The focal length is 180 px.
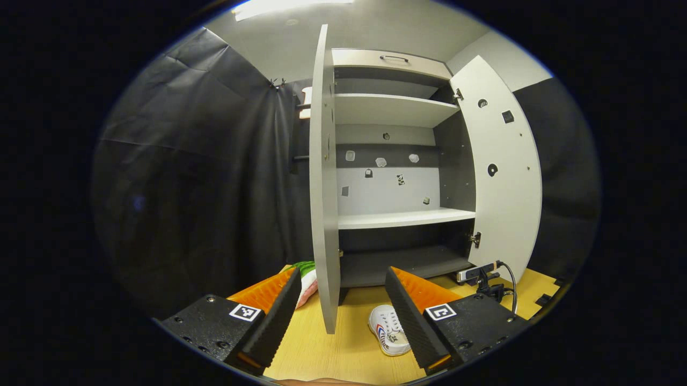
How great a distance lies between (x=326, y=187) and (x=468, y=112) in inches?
24.18

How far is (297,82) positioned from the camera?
1.001m

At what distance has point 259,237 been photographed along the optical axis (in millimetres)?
784

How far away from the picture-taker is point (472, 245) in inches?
18.05

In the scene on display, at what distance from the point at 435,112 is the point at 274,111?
981 mm

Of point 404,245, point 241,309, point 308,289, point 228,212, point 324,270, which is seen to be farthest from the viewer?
point 404,245

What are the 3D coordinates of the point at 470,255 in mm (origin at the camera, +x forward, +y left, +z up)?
(454, -460, -249)

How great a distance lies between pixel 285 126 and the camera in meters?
0.979

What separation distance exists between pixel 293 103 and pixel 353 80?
1.901 ft

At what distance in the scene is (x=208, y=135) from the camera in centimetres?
46.4

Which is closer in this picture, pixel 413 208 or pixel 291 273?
pixel 291 273

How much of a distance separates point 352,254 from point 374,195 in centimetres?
31.4

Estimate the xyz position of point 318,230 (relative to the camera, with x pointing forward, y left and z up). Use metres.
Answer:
(0.196, 0.030, -0.048)

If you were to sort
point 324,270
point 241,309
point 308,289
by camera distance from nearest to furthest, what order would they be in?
point 241,309 < point 324,270 < point 308,289

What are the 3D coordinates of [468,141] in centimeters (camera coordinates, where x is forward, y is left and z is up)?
(47.6, -46.0, 22.5)

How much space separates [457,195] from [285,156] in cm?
93.3

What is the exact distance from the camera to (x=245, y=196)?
729 mm

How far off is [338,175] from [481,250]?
0.674 meters

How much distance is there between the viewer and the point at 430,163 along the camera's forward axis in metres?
0.766

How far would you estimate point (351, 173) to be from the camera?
0.763 metres

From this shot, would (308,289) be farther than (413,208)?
No

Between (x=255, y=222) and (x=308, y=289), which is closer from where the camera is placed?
(x=308, y=289)

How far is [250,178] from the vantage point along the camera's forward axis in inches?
31.14
